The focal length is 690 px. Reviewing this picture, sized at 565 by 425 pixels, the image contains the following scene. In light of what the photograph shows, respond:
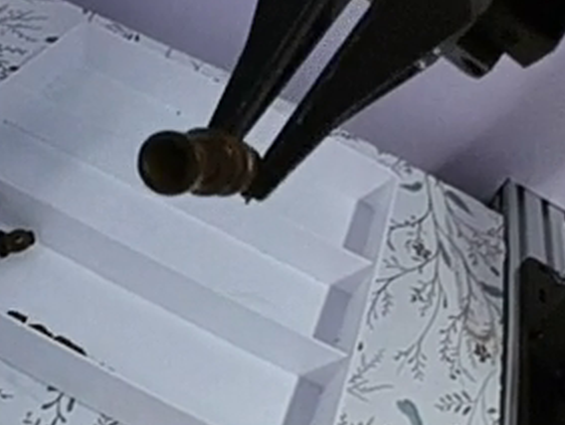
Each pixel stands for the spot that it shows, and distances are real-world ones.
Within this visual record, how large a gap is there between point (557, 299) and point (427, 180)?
0.495 feet

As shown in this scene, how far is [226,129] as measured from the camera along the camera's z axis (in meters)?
0.173

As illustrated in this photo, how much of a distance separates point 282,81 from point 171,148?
0.128 ft

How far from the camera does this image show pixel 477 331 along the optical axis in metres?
0.468

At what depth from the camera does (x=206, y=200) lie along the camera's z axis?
0.449m

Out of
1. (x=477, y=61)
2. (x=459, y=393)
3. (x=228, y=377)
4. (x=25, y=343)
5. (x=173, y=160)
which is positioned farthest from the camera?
(x=459, y=393)

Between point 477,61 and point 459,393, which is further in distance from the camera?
point 459,393

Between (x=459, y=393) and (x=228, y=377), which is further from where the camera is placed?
(x=459, y=393)

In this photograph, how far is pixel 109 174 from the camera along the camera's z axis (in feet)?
1.422

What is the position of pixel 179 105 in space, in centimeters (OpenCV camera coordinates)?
(-7.7, -8.1, 51.1)

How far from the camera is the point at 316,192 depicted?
1.643ft

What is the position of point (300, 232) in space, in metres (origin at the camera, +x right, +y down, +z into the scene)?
(0.012, 0.013, 0.441)

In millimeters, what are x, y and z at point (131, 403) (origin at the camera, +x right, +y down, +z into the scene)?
(-69, 88, 302)

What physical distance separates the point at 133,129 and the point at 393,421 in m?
0.265

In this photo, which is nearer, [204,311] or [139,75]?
[204,311]

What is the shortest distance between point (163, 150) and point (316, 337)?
269 mm

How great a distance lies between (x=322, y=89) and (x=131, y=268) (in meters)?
0.226

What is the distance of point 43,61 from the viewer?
448mm

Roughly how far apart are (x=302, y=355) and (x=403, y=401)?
7.7 centimetres

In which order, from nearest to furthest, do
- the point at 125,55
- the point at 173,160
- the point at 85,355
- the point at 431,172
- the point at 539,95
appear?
the point at 173,160, the point at 85,355, the point at 125,55, the point at 539,95, the point at 431,172

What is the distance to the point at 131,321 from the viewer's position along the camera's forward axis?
35.9 cm

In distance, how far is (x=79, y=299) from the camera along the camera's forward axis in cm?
35.5

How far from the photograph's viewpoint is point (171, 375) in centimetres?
34.4
